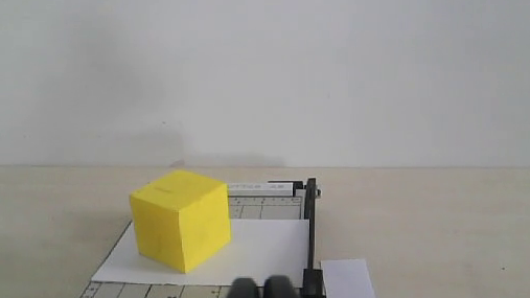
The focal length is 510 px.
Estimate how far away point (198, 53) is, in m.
0.643
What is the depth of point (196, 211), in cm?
42.1
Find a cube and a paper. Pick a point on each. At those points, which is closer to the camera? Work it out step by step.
Cube: at (182, 208), depth ≈ 40.7 cm
Paper: at (349, 289), depth ≈ 46.3 cm
Compare the depths: 40.7 < 46.3
Answer: cube
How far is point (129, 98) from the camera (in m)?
0.681
